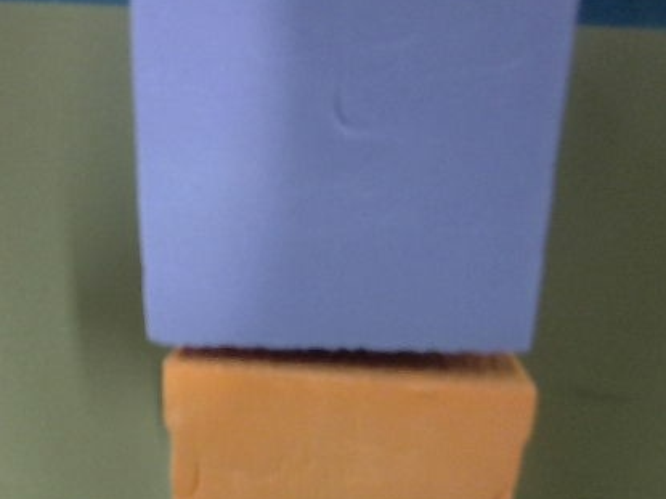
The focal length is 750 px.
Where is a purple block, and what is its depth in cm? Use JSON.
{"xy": [350, 114], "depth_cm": 10.0}
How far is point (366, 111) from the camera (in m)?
0.100
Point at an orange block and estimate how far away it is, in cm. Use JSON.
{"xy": [345, 480], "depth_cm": 11.9}
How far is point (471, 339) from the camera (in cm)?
10.7
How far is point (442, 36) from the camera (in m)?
0.097
